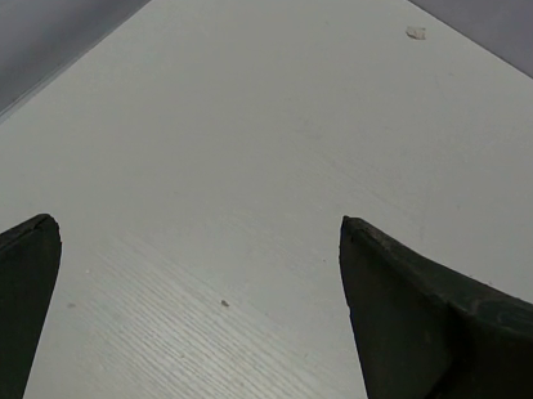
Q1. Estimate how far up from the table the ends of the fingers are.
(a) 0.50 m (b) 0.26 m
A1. b

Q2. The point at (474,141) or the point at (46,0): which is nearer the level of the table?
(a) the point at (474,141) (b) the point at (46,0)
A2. a

